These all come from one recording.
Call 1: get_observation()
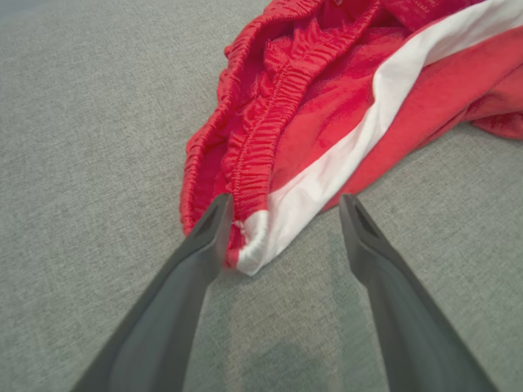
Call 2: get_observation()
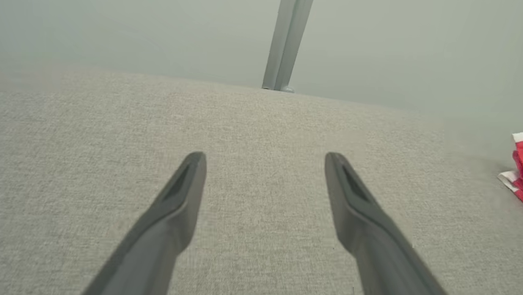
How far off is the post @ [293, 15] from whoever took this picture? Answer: I'd say 64.8 cm.
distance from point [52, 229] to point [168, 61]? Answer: It's about 55.3 cm.
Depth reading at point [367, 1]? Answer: Somewhere near 64.8 cm.
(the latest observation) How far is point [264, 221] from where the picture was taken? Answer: That's 21.2 cm.
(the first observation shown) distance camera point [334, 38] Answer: Point [334, 38] sits about 15.5 cm away.
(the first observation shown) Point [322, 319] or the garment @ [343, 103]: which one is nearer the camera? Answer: It's point [322, 319].
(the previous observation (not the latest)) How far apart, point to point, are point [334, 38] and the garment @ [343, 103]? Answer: About 5.3 cm apart.
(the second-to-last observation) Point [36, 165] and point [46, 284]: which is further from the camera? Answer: Point [36, 165], I'd say.
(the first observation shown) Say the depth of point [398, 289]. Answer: About 6.3 cm.
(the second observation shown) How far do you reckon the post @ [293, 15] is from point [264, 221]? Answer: Around 56.1 cm.
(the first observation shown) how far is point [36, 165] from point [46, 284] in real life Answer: Estimated: 6.6 cm.
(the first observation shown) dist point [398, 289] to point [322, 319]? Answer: I get 6.0 cm.
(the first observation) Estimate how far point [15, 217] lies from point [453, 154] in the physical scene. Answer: Straight line: 23.7 cm.
